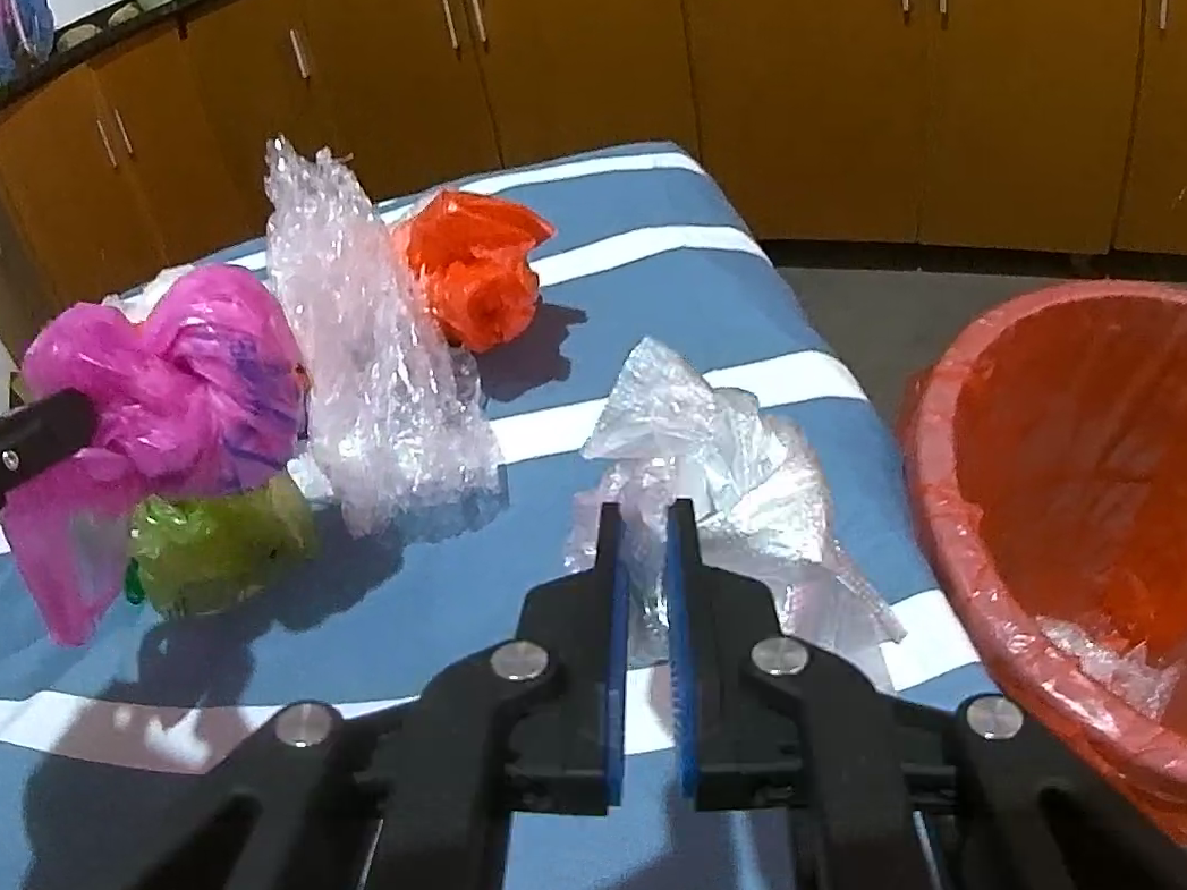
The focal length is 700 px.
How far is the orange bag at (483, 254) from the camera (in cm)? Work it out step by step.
Actual size ≈ 7.2 cm
Opposite edges: (450, 189), (522, 332)
Size in the image = √((522 - 450)² + (332 - 189)²) = 160 px
Depth = focal length × actual size / size in the image = 700 × 7.2 / 160 = 31.5 cm
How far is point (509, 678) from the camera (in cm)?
7.4
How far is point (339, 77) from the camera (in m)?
1.221
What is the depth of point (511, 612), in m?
0.221
